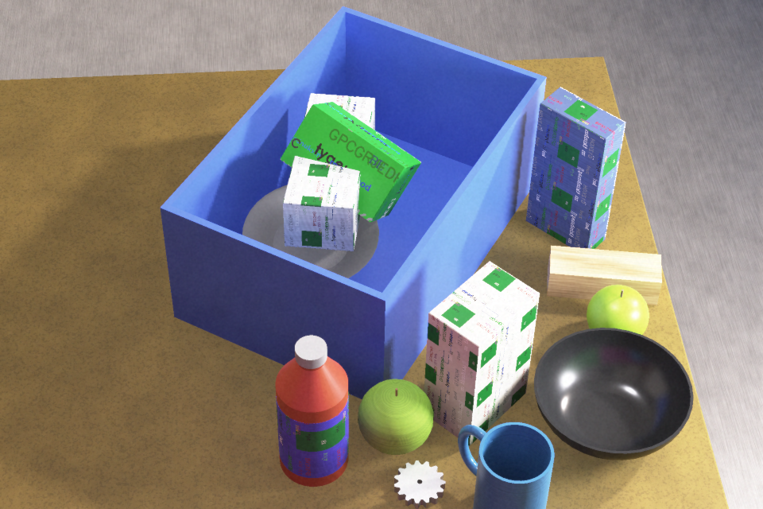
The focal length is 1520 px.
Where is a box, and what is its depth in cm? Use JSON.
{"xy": [574, 169], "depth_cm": 166.6}
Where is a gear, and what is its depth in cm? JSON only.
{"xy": [419, 484], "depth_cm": 150.9}
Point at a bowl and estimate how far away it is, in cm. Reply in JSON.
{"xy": [613, 393], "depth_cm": 159.9}
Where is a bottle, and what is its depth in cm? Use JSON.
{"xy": [312, 415], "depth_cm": 143.2}
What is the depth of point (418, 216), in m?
1.77
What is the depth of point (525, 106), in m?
1.66
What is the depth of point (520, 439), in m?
1.47
